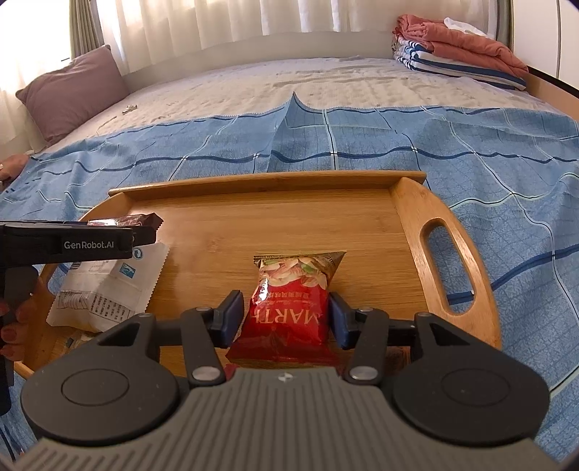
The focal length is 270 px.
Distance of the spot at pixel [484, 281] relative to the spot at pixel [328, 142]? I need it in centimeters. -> That's roughly 26.0 cm.
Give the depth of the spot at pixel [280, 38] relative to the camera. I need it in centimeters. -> Around 107.9 cm.
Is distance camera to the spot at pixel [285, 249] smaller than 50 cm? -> yes
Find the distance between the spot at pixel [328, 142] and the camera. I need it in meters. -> Depth: 0.337 m.
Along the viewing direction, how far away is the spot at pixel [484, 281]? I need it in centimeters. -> Around 13.3 cm.
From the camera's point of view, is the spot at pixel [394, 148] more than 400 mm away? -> no
